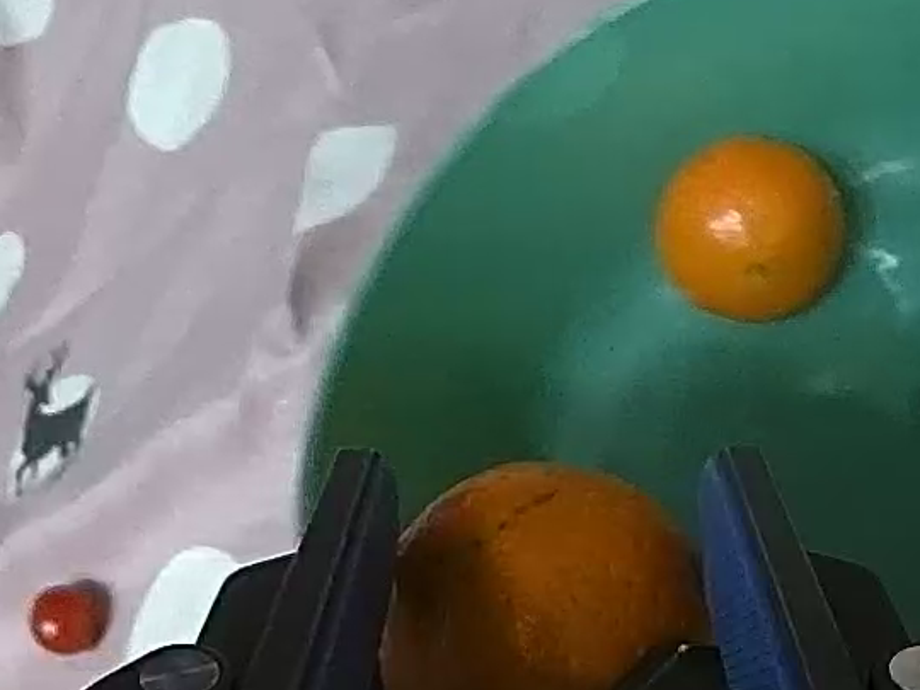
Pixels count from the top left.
> To get the large orange seen at (537, 615) sharp after focusing on the smaller orange seen at (750, 227), would the focus have to move farther out?
A. yes
B. no
B
> Would the smaller orange seen at (750, 227) need a longer hook than the large orange seen at (537, 615) to pull it in to the camera?
A. yes
B. no
A
> Is a right pan the correct fix for the smaller orange seen at (750, 227) being off-centre?
A. yes
B. no
A
> If you flipped this picture across its horizontal axis, on which side of the smaller orange seen at (750, 227) would the large orange seen at (537, 615) be: left or right?
A. right
B. left
B
